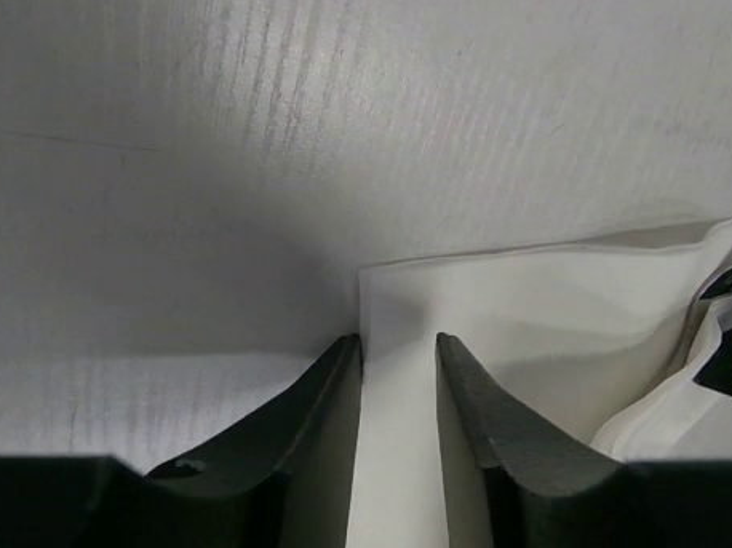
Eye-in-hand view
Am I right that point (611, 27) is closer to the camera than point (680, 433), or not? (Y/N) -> Y
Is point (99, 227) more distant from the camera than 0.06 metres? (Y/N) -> Y
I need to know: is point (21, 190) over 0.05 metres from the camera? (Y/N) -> Y
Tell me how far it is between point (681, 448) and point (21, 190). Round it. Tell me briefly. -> 0.25 metres or so.
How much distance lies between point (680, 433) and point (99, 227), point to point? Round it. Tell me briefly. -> About 0.23 metres apart.
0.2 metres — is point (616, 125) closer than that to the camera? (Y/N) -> Y
